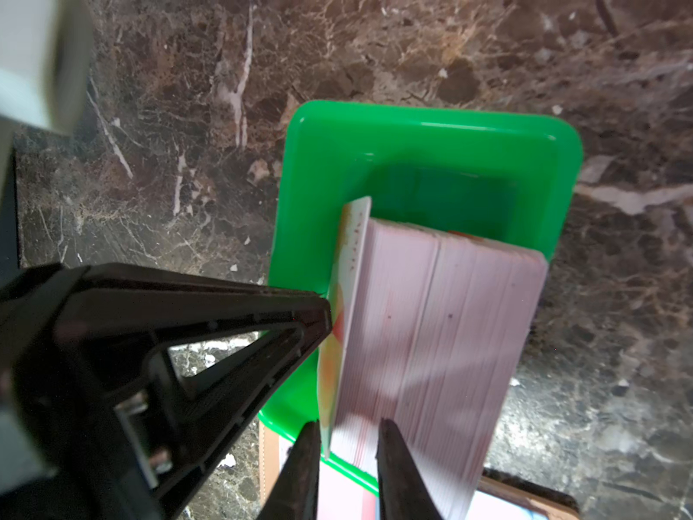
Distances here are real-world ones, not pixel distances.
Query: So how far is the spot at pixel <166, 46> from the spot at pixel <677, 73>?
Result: Estimated: 0.262 metres.
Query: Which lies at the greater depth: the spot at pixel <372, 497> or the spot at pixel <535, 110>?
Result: That's the spot at pixel <372, 497>.
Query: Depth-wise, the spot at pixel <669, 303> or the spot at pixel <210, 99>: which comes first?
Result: The spot at pixel <669, 303> is nearer.
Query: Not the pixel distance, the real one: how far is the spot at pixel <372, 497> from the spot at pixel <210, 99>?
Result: Just about 0.235 metres.
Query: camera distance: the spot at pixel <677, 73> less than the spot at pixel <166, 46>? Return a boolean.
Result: True
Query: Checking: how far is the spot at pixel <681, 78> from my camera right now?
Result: I'd say 0.098 metres.
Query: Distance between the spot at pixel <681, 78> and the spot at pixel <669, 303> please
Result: They're about 0.070 metres apart.
